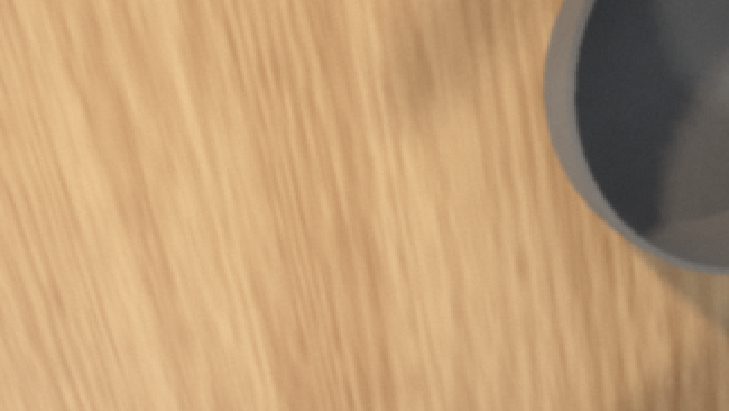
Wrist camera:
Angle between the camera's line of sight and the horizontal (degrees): 78
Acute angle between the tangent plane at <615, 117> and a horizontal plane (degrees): 0
